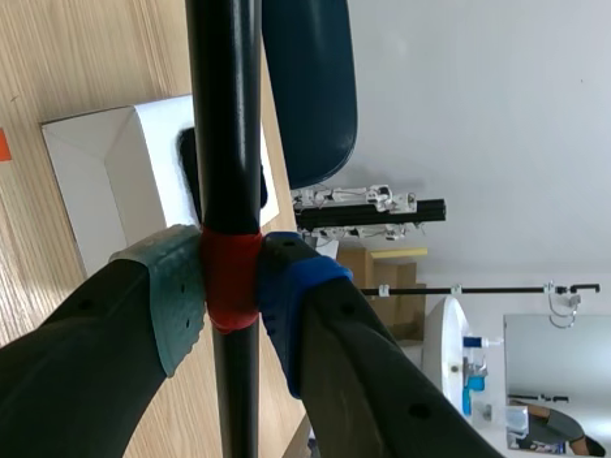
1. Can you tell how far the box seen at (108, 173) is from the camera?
around 1 ft
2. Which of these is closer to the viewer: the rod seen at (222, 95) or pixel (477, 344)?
the rod seen at (222, 95)
